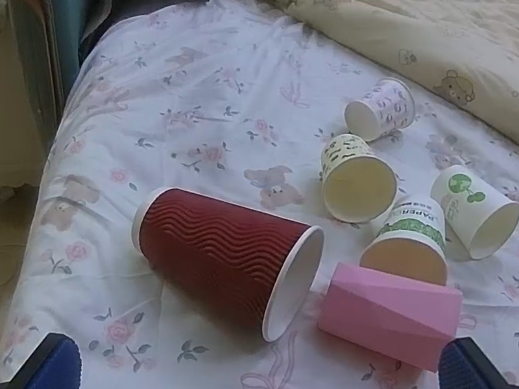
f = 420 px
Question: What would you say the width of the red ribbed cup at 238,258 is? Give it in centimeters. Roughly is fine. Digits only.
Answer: 7

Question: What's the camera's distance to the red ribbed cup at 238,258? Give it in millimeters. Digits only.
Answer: 268

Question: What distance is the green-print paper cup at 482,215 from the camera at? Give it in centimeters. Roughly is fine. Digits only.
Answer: 35

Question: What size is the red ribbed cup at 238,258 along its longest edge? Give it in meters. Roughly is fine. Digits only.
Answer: 0.14

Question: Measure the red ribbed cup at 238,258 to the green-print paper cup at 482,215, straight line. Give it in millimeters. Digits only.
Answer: 233

